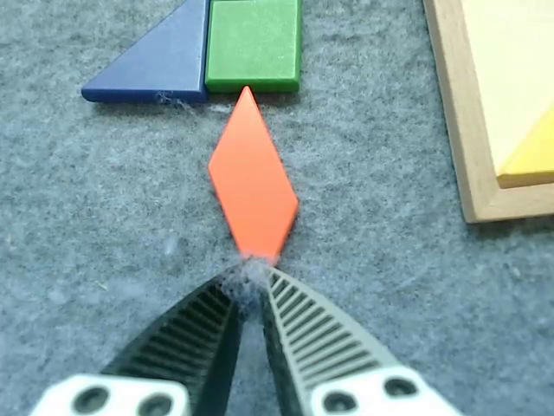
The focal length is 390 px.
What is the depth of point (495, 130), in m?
0.137
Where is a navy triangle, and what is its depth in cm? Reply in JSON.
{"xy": [164, 66], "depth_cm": 14.4}
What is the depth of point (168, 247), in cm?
14.0
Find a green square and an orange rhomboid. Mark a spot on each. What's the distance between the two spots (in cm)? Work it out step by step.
Green square: pixel (254, 43), depth ≈ 14.2 cm
Orange rhomboid: pixel (253, 186), depth ≈ 13.3 cm
Gap across the image ≈ 5.2 cm
Depth gap = 14.2 - 13.3 = 0.9 cm
Straight-line distance = sqrt(gap across the image^2 + depth gap^2) = sqrt(5.2^2 + 0.9^2) = 5.3 cm
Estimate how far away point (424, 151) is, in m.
0.141
